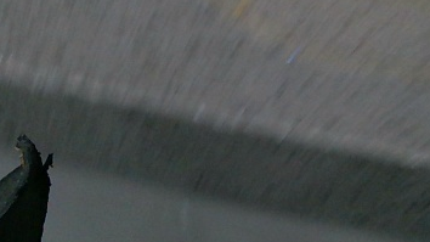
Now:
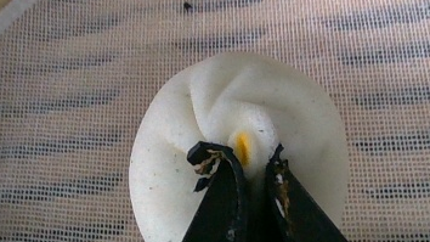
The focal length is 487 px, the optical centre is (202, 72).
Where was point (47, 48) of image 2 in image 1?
out of view
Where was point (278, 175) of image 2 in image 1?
on the gripper
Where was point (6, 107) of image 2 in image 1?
out of view
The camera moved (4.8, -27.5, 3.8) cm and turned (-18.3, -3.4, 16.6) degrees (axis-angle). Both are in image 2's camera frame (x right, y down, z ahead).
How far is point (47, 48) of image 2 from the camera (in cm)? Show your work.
In image 1: out of view, so can't triangulate
Depth by eye ≈ 16.1 cm
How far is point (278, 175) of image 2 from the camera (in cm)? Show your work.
In image 1: it moves with the camera, so can't triangulate
Depth by eye ≈ 8.5 cm
